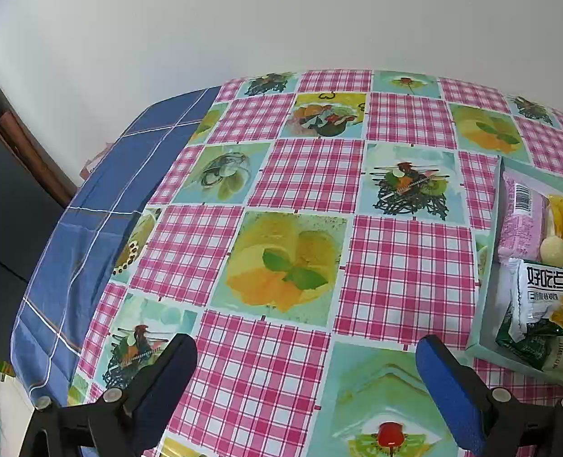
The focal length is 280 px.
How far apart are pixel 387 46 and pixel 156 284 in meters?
0.520

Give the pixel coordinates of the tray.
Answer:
(485, 311)

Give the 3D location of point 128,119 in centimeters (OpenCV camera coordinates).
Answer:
(-47.6, -34.9, 72.2)

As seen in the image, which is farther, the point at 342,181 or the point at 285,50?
the point at 285,50

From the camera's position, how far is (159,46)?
51.6cm

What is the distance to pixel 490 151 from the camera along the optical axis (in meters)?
0.284

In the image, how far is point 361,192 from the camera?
0.295 metres

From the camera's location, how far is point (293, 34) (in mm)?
434

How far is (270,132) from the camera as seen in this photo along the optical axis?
39.9 cm

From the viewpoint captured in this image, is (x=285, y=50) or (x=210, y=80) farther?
(x=210, y=80)

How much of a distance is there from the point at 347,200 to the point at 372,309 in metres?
0.125

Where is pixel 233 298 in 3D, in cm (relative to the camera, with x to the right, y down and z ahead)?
(-4.6, 6.5, 25.6)

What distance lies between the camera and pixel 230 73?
0.543 metres

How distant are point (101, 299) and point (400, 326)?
35.0 cm

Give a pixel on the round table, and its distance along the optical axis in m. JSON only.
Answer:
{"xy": [397, 266], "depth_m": 0.235}

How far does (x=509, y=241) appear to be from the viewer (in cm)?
18.9

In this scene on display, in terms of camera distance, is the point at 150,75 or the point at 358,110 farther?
the point at 150,75

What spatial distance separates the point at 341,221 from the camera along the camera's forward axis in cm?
27.8

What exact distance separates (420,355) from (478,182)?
267 millimetres
